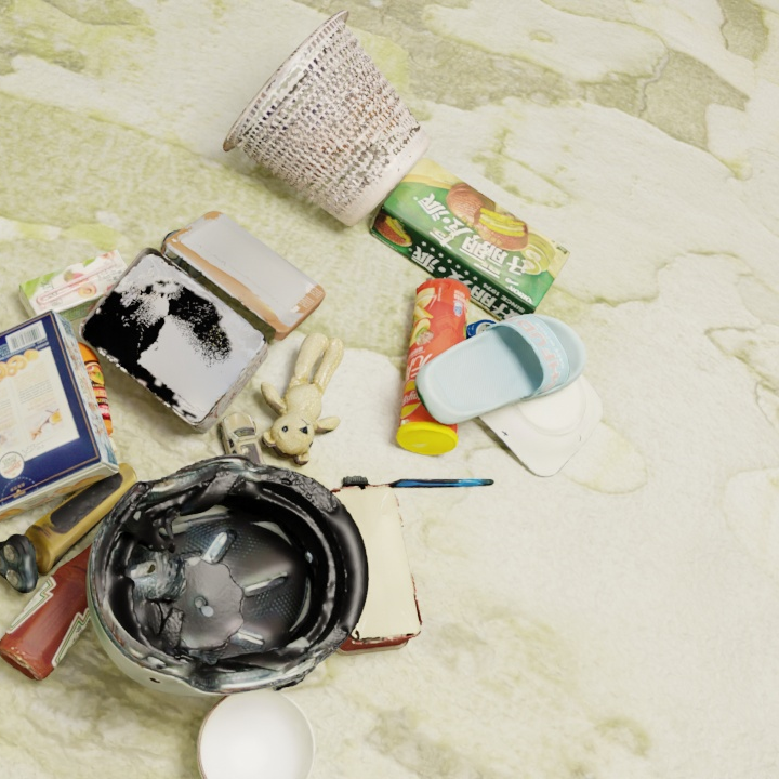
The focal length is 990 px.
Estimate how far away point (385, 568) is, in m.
1.017
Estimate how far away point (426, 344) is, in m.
1.159
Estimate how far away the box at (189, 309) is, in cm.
112.8
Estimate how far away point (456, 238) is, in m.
1.262
